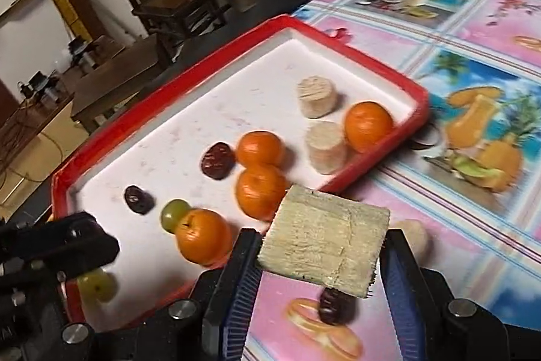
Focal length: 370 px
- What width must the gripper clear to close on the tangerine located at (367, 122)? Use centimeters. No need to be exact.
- 3 cm.
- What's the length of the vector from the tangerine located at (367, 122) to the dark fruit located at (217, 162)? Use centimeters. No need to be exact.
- 12 cm.
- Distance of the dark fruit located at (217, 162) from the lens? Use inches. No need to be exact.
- 11 in.
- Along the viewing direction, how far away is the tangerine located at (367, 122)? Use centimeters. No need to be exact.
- 24 cm.
